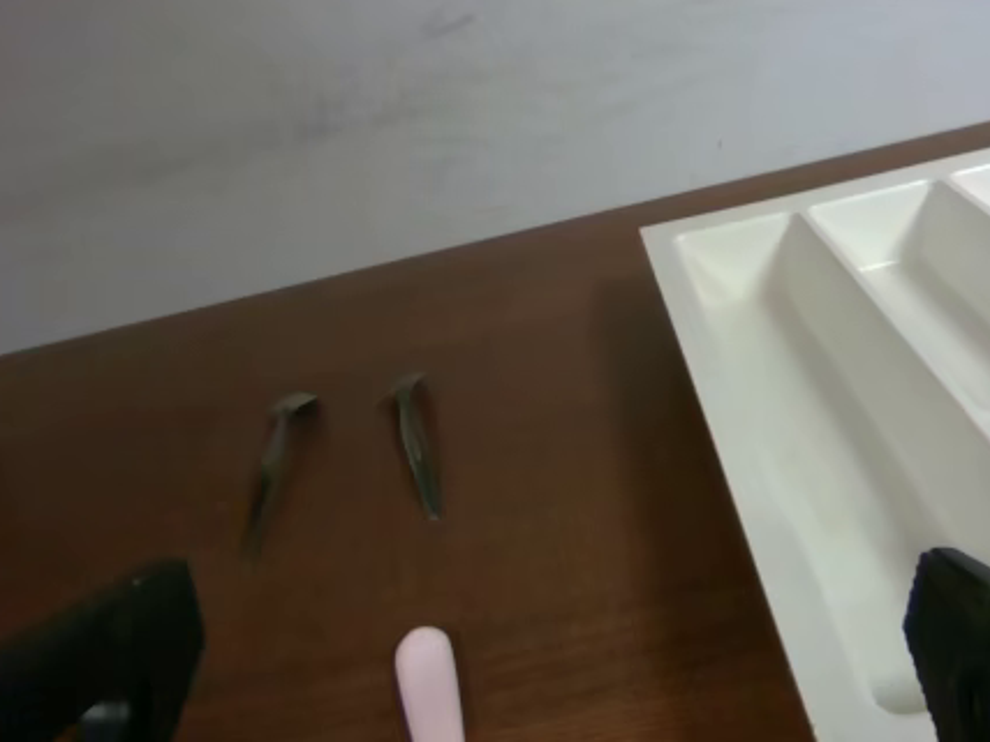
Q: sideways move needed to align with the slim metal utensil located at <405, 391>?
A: 9.3 centimeters left
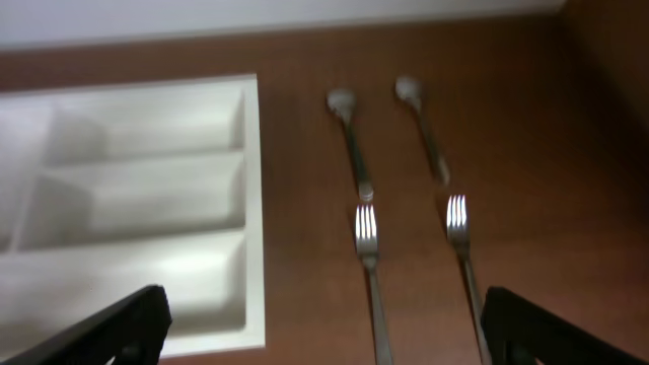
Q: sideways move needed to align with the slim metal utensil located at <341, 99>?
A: 2.6 centimeters right
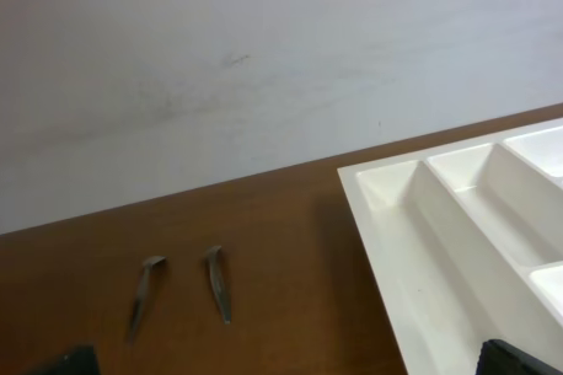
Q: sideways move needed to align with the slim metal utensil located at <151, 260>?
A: 16.5 centimeters left
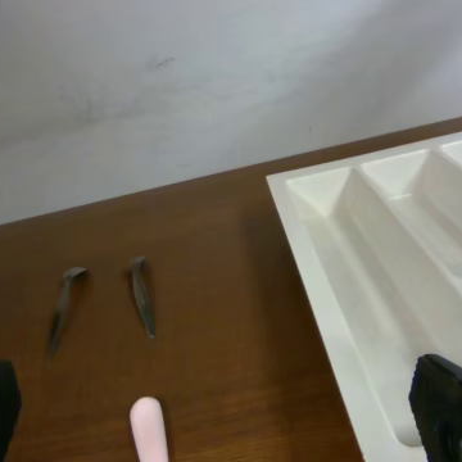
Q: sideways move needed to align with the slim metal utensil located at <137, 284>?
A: 8.2 centimeters left
